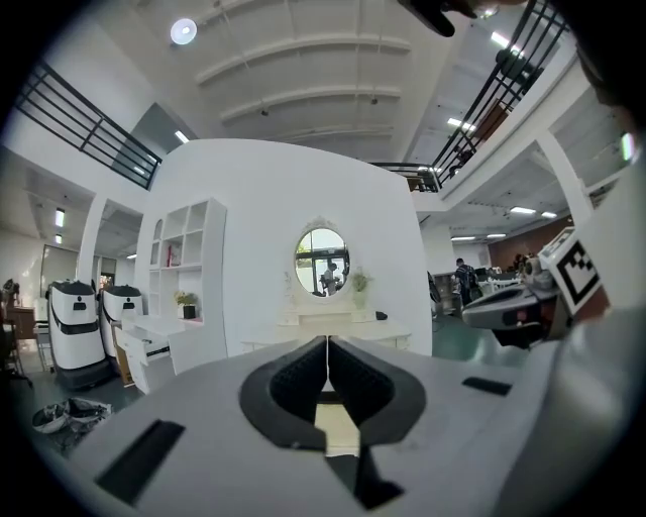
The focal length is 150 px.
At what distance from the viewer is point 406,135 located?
3712 millimetres

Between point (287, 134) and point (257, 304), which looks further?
point (287, 134)

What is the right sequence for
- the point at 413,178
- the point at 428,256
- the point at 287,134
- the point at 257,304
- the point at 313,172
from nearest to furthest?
1. the point at 257,304
2. the point at 313,172
3. the point at 413,178
4. the point at 428,256
5. the point at 287,134

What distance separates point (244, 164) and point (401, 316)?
222.8 centimetres

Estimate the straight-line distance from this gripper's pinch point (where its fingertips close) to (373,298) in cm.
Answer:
111.3

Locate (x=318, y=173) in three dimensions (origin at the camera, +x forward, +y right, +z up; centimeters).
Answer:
(136.9, -5.5, 84.8)

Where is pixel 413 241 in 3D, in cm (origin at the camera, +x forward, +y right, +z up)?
(120.6, 77.9, 15.2)

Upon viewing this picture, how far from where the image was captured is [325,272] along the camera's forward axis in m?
1.215

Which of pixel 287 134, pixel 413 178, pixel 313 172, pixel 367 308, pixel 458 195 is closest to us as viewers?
pixel 367 308

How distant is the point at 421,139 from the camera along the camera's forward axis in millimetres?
3761

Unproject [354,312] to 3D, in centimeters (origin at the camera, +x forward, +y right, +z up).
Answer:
(100.4, 21.3, -37.0)

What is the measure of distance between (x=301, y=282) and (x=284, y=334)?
1.488 feet

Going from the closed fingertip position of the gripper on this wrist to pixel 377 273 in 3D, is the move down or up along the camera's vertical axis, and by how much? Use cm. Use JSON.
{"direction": "down", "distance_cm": 5.7}

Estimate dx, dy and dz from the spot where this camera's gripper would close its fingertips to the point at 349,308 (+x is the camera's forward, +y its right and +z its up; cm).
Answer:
(97.0, 18.2, -31.2)

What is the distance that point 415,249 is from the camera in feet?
3.913

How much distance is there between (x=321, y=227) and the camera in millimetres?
1249

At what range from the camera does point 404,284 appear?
1139 mm

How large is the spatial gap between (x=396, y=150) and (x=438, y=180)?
8.861ft

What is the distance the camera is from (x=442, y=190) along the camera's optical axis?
8.853 feet

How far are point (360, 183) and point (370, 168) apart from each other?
241 mm

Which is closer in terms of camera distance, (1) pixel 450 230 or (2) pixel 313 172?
(2) pixel 313 172

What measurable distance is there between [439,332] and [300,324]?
8.397ft

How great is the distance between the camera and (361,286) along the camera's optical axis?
105.3cm

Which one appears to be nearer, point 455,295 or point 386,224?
point 386,224

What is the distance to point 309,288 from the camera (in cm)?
119.6

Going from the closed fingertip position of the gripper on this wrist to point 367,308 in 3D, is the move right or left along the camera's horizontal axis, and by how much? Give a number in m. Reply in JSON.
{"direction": "right", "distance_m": 0.308}

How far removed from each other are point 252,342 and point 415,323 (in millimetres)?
1194
